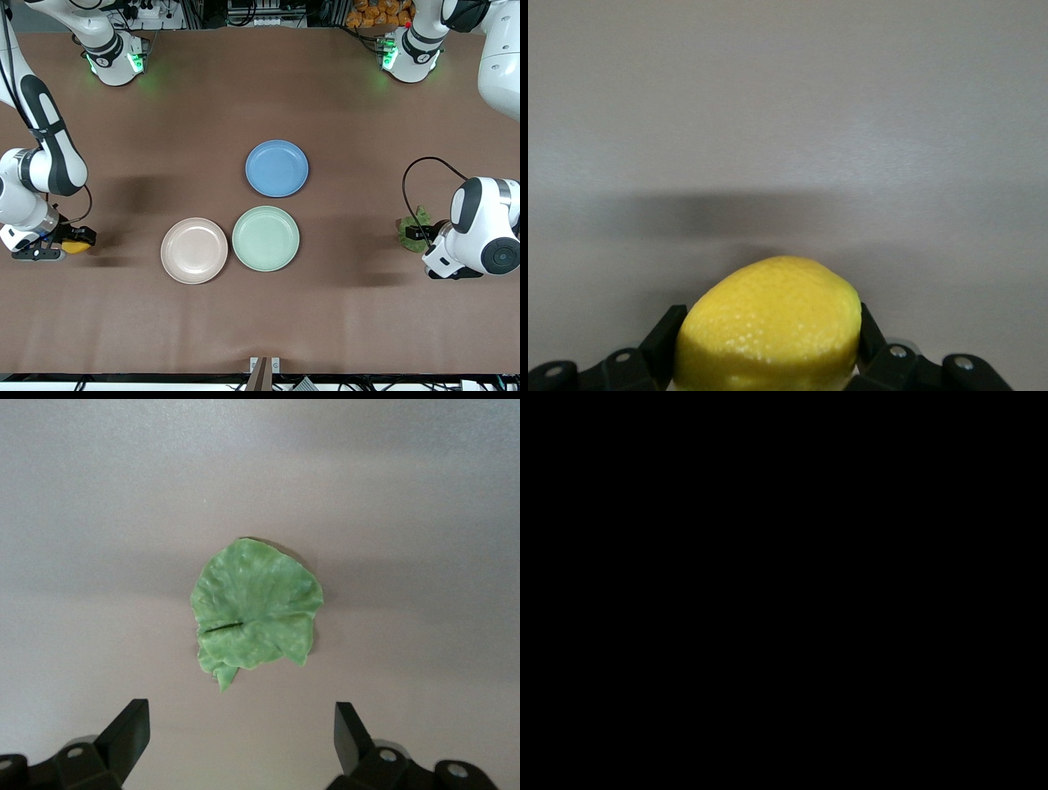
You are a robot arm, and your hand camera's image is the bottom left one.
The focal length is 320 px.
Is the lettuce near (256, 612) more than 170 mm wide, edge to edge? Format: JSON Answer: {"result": false}
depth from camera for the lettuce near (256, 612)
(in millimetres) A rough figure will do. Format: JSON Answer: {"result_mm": 245}
